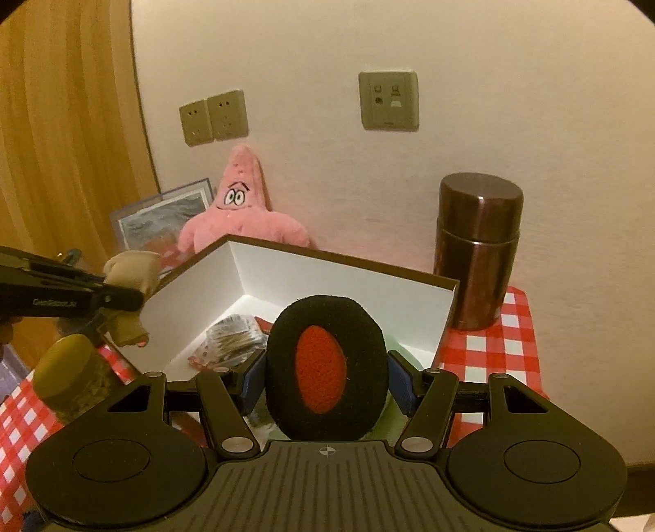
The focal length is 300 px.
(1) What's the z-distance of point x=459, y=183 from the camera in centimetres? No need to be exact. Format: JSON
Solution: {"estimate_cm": 33}
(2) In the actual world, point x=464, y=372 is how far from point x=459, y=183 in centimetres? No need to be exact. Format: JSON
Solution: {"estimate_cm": 23}
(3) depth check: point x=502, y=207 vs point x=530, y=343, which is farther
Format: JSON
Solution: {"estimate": "point x=530, y=343"}
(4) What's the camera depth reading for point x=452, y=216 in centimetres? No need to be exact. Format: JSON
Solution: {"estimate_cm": 34}
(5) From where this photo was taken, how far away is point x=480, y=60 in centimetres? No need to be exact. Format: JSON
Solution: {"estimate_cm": 29}
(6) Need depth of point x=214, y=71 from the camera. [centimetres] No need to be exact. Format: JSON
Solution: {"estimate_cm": 44}
